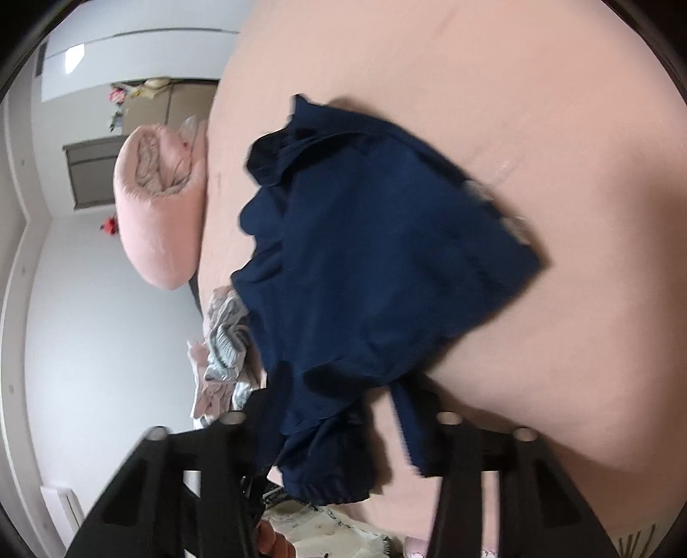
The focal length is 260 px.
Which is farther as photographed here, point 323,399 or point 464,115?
point 323,399

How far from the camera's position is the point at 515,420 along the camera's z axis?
0.231 feet

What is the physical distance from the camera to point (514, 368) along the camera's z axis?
0.236ft

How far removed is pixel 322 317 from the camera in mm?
145

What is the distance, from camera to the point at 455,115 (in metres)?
0.078

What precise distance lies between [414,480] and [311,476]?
54 mm

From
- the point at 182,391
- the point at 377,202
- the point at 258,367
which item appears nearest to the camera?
the point at 377,202

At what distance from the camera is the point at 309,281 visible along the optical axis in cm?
15.1

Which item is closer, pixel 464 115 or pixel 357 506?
pixel 464 115

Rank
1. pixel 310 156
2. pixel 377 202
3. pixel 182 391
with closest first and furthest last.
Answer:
pixel 377 202, pixel 310 156, pixel 182 391

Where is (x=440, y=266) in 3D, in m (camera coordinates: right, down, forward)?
(0.031, -0.011, 0.082)

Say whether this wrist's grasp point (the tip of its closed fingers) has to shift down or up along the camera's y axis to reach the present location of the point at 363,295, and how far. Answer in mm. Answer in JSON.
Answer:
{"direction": "up", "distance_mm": 39}

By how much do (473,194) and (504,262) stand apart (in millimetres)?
23

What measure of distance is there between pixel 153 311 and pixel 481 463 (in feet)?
8.312

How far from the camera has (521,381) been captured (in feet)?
0.228

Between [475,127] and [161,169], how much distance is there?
114.1cm

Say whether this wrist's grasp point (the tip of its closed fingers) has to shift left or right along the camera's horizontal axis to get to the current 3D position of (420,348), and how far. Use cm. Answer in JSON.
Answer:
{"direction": "right", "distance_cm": 2.7}

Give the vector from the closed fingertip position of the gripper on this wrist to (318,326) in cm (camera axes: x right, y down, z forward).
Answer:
(-1.5, -2.2, 1.9)

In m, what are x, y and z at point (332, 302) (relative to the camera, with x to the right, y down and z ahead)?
(-0.006, 0.001, 0.138)

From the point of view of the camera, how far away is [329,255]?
134 mm

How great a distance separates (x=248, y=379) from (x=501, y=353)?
33.8 cm

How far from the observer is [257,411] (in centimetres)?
8.5

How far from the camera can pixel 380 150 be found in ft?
0.336

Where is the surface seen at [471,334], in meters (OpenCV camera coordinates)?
(0.044, 0.012, 0.085)

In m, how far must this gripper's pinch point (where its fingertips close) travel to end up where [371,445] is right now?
0.047

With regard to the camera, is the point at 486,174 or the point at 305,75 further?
the point at 305,75

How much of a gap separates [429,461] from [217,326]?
329 mm
